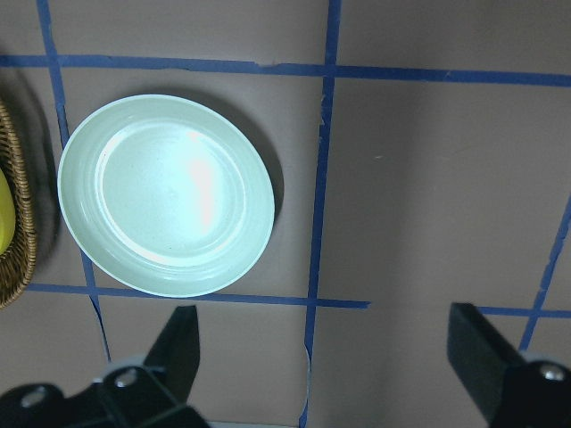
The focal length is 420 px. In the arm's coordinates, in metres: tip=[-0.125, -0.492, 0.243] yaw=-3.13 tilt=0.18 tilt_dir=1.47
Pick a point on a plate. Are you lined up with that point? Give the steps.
Plate: pixel (165, 193)
Spot straight below the gripper: (315, 157)
Error right in the image ~ -0.141 m
Error up in the image ~ -0.032 m
Image right, in the arm's axes = (cos(yaw), sin(yaw)) = (cos(-3.13), sin(-3.13)) = (-1.000, -0.012)
Image up, in the arm's axes = (-sin(yaw), cos(yaw)) = (0.012, -1.000)
Move = error right * image right + error up * image up = -0.141 * (-1.000, -0.012) + (-0.032) * (0.012, -1.000) = (0.141, 0.034) m
Goal = tip + move = (-0.125, -0.492) + (0.141, 0.034) = (0.016, -0.458) m
Distance to move = sqrt(0.141**2 + 0.034**2) = 0.145 m
Lined up (within 0.02 m)? 0.145 >= 0.02, so no
